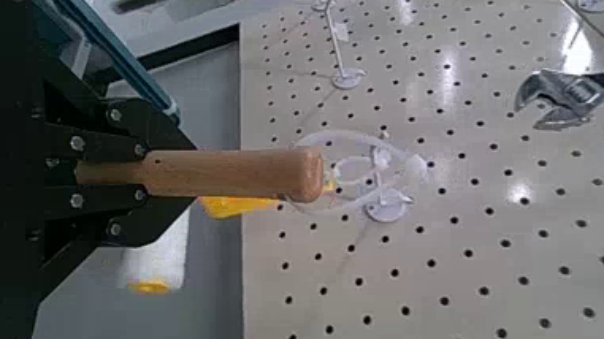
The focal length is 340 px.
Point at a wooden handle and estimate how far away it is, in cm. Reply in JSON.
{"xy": [260, 173], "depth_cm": 10.1}
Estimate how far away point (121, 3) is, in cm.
43.6
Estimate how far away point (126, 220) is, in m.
0.102
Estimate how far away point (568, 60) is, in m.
0.341
